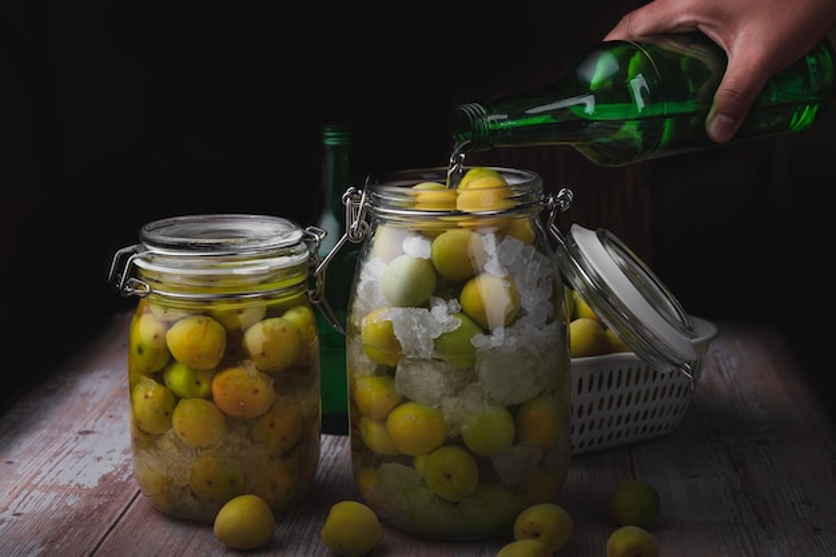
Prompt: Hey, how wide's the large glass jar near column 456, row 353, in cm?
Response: 11.7 cm

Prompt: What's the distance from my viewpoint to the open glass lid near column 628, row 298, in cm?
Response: 90.5 cm

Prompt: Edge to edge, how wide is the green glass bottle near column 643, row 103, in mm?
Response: 69 mm

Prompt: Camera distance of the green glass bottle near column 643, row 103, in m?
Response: 0.973 m

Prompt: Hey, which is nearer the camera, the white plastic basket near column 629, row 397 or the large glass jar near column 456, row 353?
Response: the large glass jar

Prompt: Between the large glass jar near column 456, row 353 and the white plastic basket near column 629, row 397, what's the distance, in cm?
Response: 18.1 cm

